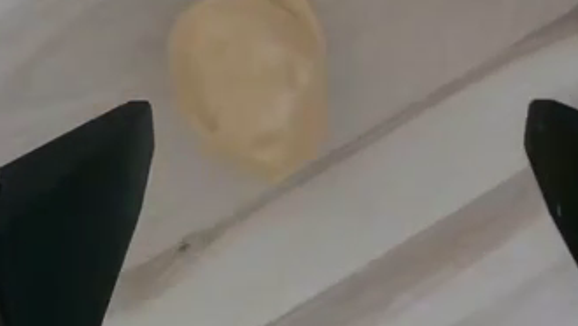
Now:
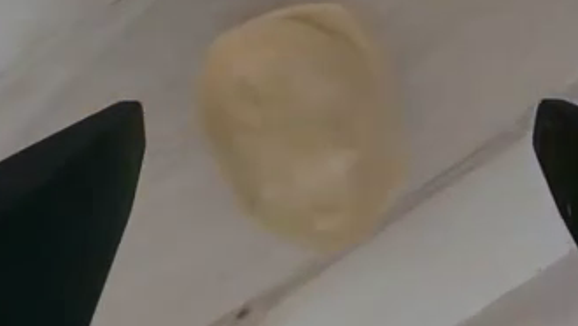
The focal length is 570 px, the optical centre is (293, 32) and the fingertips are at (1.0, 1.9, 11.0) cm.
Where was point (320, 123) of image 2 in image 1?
[273, 78]
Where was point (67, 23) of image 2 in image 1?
out of view
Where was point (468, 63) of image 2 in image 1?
[389, 46]
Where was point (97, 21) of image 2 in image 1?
out of view
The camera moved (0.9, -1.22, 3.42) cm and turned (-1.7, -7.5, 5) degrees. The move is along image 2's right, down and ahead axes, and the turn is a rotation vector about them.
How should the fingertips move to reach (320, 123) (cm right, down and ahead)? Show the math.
Same point in image 1: (273, 78)
Lens distortion: small
Corrected for the turn = (273, 78) rotated by (1.7, 7.5, -5) degrees = (351, 59)
Shift in y = 59 - 123 = -64 px
Pixels from centre = 59 - 32 = 27 px
Depth = (focal length * move down - pixels from centre * move ahead) / shift = (570 * (-1.22) - 27 * 3.42) / (-64) = (-695.4 - 92.34) / (-64) = -787.74 / (-64) = 12.3 cm
Right of the camera = (x - centre x) * depth / focal length = (320 - 293) * 12.3 / 570 = 0.6 cm
Down from the camera = (y - centre y) * depth / focal length = (123 - 32) * 12.3 / 570 = 2.0 cm
From the fingertips = (right, down, depth) - fingertips = (0.6, 2.0, 12.3) - (1.0, 1.9, 11.0) = (-0.4, 0.1, 1.3) cm
If I closed now, would that point be between the fingertips? maybe
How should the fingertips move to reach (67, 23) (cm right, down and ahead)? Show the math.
Same point in image 1: out of view, so can't triangulate
Estimated depth: about 14.0 cm
Right of the camera = (x - centre x) * depth / focal length = (67 - 293) * 14.0 / 570 = -5.6 cm
Down from the camera = (y - centre y) * depth / focal length = (23 - 32) * 14.0 / 570 = -0.2 cm
From the fingertips = (right, down, depth) - fingertips = (-5.6, -0.2, 14.0) - (1.0, 1.9, 11.0) = (-6.6, -2.1, 3.0) cm
If I closed now, would that point be between the fingertips? no
